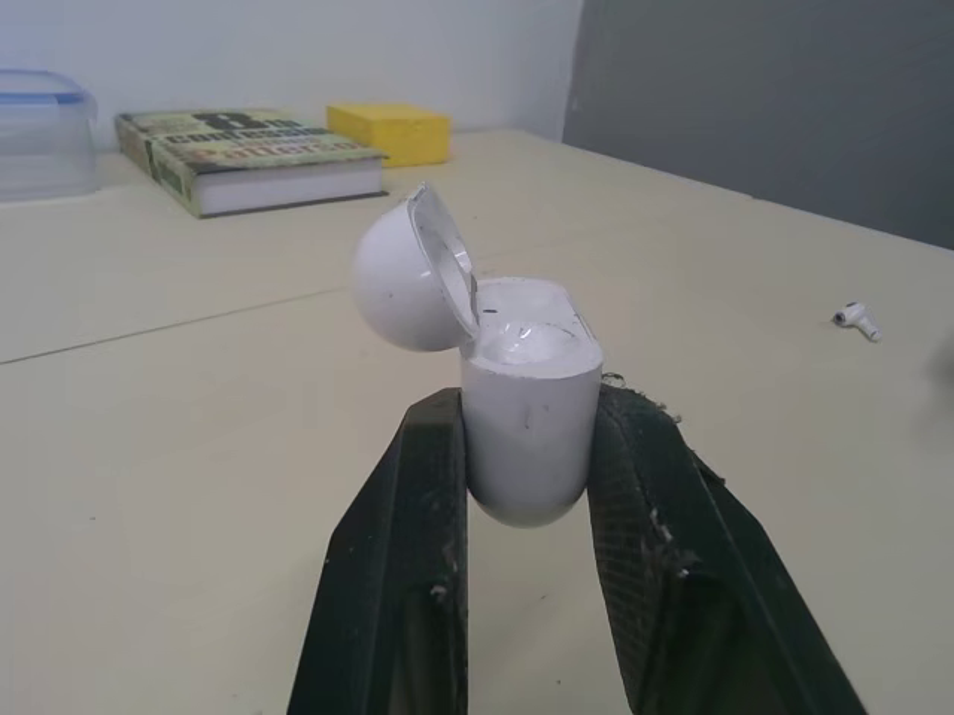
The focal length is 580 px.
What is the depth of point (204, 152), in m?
0.44
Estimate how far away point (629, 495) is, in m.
0.07
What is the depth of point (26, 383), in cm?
23.1
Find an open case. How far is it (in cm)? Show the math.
Location: (515, 374)
Opposite edges: (401, 202), (582, 492)
Span in pixels = sqrt((582 - 401)^2 + (492 - 202)^2) = 342 px
Actual span ≈ 4.9 cm
Distance from the camera = focal length * actual span / span in pixels = 580 * 4.9 / 342 = 8.3 cm
